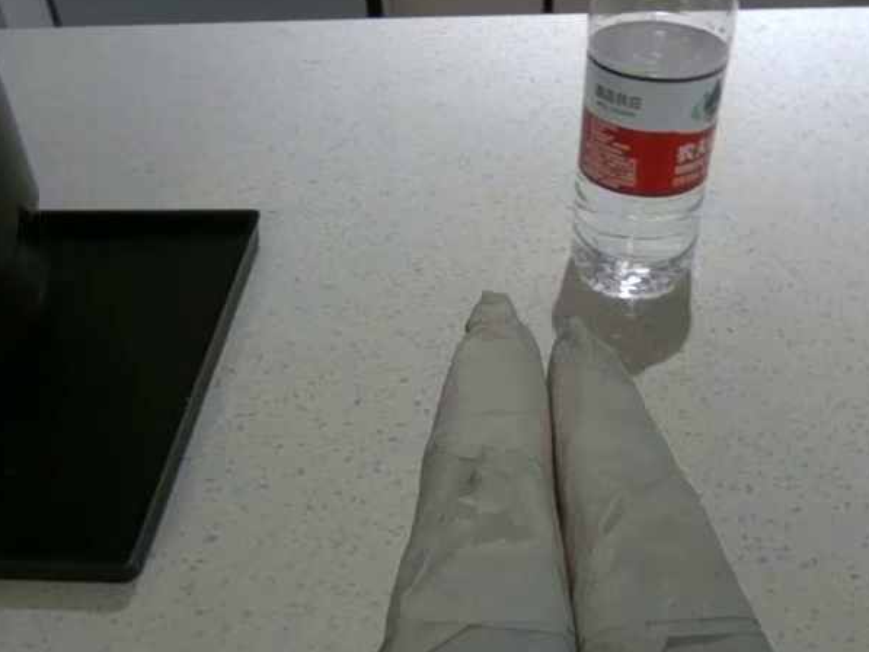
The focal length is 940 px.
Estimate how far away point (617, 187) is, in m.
0.43
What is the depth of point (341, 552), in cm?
35.6
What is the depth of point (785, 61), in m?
0.65
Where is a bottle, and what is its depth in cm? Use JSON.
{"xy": [663, 10], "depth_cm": 37.9}
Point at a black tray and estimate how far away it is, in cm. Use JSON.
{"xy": [41, 510], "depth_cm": 36.9}
